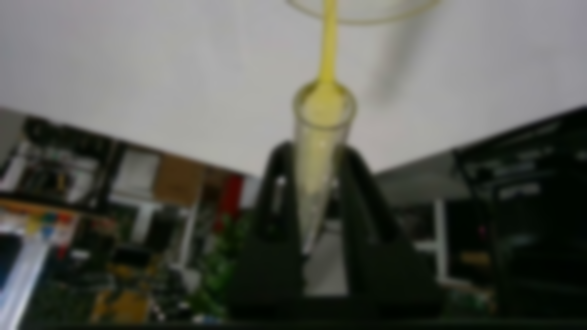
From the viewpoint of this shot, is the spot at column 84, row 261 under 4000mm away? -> yes
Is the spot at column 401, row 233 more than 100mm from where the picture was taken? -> no
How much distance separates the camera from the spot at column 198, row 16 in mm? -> 192
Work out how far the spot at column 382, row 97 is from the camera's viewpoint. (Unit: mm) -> 244
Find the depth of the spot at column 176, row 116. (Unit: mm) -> 330
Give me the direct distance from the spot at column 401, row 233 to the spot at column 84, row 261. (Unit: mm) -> 2783
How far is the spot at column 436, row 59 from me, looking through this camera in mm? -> 197
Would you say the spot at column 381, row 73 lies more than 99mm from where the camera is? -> yes
